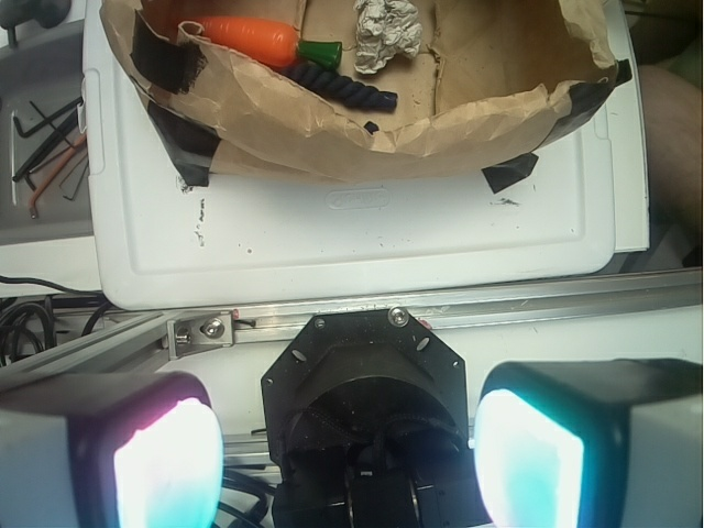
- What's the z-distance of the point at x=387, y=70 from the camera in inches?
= 10.9
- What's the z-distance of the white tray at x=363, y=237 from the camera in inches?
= 11.4
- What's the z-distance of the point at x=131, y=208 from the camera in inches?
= 11.3
